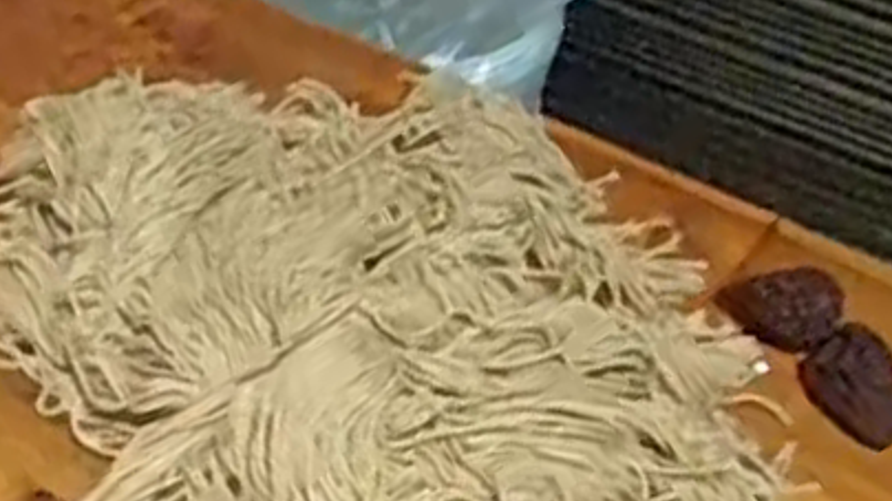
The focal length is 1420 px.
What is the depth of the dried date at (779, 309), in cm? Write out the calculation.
Opposite edges: (714, 300), (844, 300)
Physical size ≈ 4.9 cm
Apparent size = 844 - 714 = 130 px
Distance from the camera = focal length * physical size / apparent size = 1420 * 4.9 / 130 = 53.5 cm
